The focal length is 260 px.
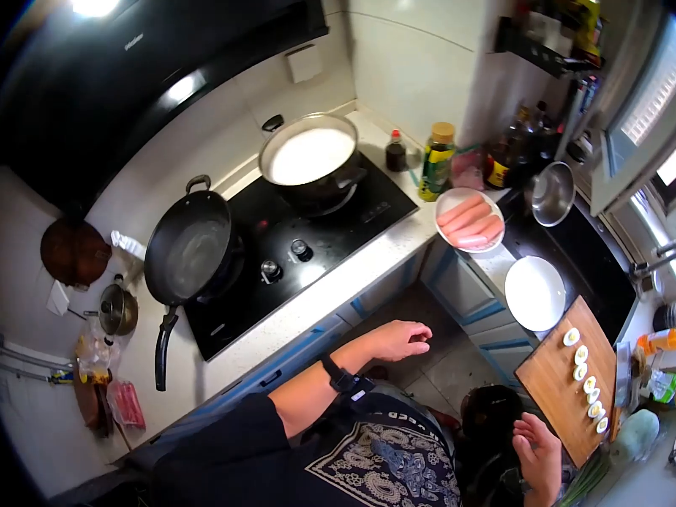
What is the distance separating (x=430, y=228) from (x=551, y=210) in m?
0.389

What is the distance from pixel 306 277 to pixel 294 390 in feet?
1.165

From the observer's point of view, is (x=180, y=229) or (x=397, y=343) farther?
(x=180, y=229)

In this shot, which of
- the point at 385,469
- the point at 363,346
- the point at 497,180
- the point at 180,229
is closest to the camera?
the point at 385,469

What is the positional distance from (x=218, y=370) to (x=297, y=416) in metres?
0.396

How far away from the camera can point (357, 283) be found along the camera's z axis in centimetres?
64.2

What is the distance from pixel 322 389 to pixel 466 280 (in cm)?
63.7

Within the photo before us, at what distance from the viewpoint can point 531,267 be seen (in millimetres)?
529

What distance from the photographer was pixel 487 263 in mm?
594

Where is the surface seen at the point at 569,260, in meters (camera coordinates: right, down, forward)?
(0.901, 0.015, 0.712)

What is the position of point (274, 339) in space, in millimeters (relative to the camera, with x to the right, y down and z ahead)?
(-165, 216, 622)

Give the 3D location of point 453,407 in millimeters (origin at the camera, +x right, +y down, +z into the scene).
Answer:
(571, 781, 1048)

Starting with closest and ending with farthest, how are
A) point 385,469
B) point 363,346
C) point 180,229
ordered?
point 385,469
point 363,346
point 180,229

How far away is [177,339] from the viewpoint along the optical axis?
0.656 metres

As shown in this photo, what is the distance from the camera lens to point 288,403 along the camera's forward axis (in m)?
0.331

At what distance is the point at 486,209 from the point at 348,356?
1.785 feet

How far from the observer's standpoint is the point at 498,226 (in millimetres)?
602

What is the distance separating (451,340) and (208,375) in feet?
3.503

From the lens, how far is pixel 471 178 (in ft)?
2.094

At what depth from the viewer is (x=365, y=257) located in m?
0.663

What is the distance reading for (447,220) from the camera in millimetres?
631

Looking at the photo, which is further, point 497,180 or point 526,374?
point 497,180
